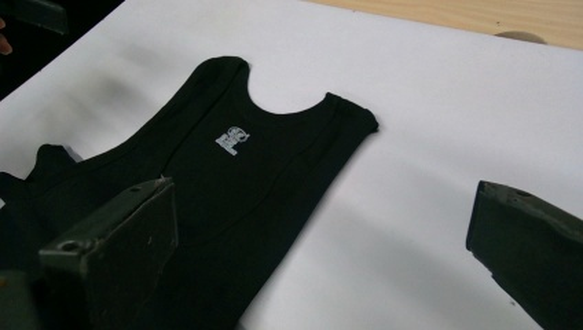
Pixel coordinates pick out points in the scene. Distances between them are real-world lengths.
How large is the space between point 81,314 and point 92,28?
0.578 meters

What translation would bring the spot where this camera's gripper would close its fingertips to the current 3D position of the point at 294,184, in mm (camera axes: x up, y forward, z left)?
(-8, 108, 6)

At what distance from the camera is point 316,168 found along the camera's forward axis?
0.727ft

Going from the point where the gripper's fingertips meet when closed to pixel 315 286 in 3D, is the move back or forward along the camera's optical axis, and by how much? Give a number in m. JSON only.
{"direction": "forward", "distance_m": 0.072}

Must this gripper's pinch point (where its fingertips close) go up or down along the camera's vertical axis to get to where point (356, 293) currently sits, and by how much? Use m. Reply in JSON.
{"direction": "down", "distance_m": 0.069}

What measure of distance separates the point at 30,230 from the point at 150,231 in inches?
11.69

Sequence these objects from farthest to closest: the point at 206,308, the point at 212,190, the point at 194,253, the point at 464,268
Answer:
the point at 212,190 → the point at 194,253 → the point at 206,308 → the point at 464,268

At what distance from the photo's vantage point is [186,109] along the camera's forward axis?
0.301m

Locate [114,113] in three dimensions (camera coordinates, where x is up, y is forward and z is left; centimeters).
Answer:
(5.9, 34.2, 20.3)

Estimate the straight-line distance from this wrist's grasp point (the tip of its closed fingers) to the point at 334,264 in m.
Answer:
0.096

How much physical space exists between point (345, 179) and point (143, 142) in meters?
0.205

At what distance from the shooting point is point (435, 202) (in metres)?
0.189

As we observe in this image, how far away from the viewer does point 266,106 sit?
276 millimetres

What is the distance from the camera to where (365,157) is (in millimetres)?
220

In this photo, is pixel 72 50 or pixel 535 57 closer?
pixel 535 57

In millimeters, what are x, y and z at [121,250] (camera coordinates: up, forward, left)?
(-18, 62, 35)

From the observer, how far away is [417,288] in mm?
168

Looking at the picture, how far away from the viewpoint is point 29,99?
42.1 centimetres

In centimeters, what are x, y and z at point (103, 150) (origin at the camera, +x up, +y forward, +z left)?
(1.5, 31.4, 19.8)

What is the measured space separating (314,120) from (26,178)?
324mm

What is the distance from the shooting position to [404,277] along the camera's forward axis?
0.173 meters

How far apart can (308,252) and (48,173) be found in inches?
11.24

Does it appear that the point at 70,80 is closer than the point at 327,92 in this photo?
No

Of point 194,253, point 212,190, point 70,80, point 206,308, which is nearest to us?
point 206,308

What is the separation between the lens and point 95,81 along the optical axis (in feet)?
1.293

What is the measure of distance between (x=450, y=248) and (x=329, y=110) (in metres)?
0.134
